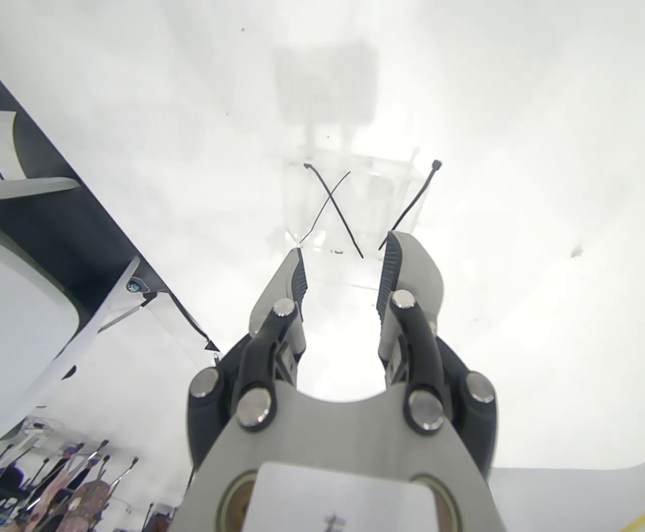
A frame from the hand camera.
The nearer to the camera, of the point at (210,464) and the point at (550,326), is the point at (210,464).
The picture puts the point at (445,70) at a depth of 0.142 meters.
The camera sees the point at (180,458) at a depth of 2.399 meters.
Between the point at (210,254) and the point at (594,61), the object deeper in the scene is the point at (210,254).
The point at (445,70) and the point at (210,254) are 0.253 meters apart.
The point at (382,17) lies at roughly 0.133 meters from the camera.
